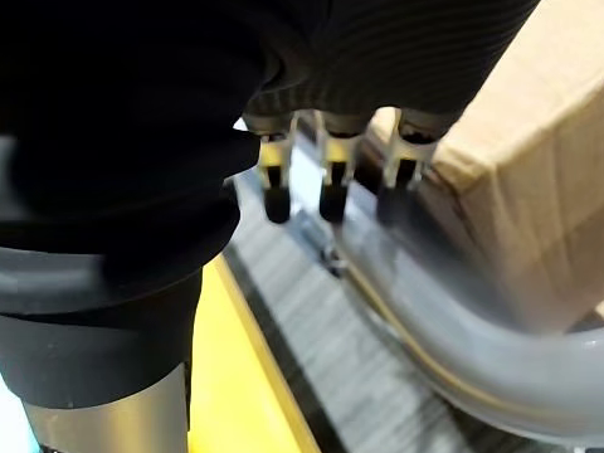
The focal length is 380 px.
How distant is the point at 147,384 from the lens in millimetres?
64

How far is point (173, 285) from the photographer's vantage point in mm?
57

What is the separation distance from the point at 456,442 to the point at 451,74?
56.4 cm

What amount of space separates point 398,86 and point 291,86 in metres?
0.022

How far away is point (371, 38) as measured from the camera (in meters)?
0.068

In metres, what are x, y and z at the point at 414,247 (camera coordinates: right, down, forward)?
(0.040, 0.008, 0.135)

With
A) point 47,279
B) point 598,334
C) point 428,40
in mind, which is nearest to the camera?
point 47,279

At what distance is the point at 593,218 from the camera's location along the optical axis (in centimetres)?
20.0

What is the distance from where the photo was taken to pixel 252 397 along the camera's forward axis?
0.487 m

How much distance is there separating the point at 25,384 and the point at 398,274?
0.109 m

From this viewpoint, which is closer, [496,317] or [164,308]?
[164,308]

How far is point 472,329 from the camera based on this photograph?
0.397ft

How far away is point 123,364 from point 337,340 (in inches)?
24.41

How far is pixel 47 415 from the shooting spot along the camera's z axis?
61mm

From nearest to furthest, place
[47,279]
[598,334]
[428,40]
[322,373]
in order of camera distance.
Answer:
1. [47,279]
2. [428,40]
3. [598,334]
4. [322,373]

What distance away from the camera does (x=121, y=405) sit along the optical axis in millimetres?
62

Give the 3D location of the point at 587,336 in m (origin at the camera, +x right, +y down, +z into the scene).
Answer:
(0.077, 0.030, 0.103)

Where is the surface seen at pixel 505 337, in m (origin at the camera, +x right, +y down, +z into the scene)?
(0.062, 0.034, 0.115)

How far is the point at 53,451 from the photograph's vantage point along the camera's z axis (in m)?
0.064

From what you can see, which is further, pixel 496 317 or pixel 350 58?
pixel 496 317

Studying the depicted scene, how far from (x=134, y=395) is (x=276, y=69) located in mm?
60
